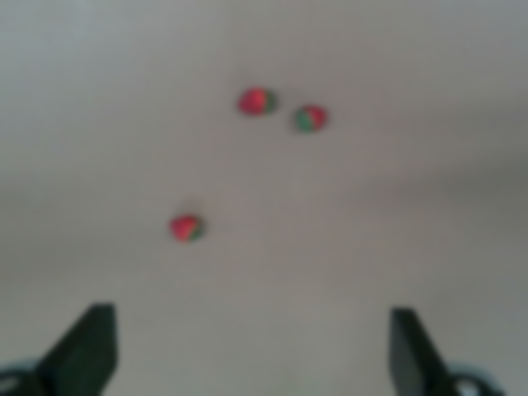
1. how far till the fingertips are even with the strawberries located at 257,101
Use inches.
14.8 in.
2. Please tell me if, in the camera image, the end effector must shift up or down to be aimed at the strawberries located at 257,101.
Up.
